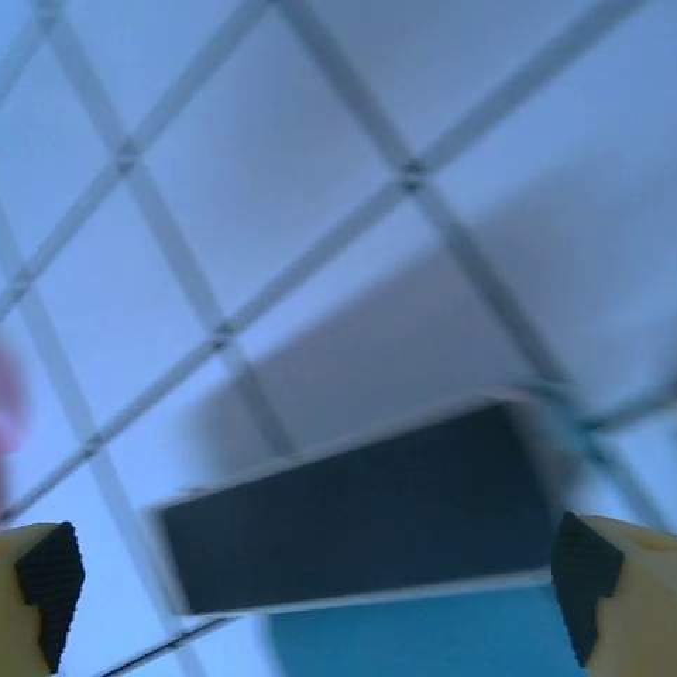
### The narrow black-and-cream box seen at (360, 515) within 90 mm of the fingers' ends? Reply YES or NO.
YES

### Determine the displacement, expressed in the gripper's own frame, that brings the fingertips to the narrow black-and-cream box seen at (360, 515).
right: 12 mm, down: 29 mm and forward: 39 mm

